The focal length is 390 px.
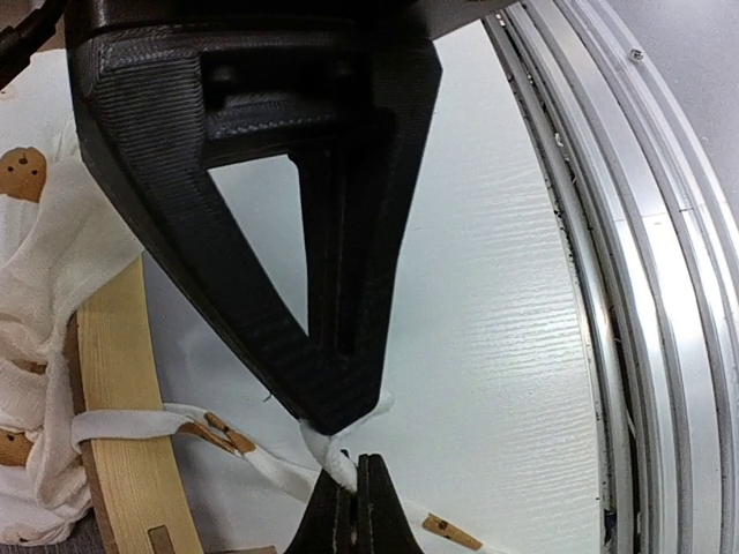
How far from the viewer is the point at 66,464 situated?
0.117 m

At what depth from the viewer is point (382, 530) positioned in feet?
0.202

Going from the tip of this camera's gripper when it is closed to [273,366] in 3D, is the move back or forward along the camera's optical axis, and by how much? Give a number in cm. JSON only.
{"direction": "back", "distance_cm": 2.7}

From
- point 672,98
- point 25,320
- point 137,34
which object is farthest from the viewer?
point 672,98

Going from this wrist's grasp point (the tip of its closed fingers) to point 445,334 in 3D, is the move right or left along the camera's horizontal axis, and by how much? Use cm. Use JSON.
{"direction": "right", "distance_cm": 4.6}

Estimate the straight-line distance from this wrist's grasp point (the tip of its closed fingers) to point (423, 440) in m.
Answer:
0.106

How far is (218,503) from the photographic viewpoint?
20.2 centimetres

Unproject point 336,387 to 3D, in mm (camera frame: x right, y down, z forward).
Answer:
(-4, 23, 76)

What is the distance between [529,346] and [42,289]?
0.763 feet

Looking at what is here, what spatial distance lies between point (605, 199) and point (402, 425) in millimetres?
169

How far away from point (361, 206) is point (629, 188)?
0.636 feet

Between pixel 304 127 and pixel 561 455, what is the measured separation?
193 mm

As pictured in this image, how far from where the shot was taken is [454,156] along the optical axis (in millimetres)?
234

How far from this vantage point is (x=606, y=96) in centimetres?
20.7

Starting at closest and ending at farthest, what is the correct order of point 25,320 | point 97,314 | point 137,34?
point 137,34 → point 25,320 → point 97,314

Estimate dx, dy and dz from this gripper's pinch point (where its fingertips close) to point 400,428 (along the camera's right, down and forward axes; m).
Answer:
(0.022, 0.030, 0.100)

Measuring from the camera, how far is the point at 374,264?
77mm

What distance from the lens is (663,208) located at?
0.177 m

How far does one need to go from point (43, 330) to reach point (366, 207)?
0.153 meters

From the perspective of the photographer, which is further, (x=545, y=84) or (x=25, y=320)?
(x=545, y=84)

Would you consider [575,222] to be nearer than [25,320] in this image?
No

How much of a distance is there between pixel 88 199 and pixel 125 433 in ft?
0.335

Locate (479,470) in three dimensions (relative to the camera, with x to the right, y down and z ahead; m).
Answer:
(0.061, 0.101, 0.175)

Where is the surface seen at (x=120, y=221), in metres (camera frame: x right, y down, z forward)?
(-0.103, -0.021, 0.148)

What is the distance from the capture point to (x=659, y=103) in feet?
0.636

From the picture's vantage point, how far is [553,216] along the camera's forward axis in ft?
0.675

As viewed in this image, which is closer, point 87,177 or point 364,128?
point 364,128
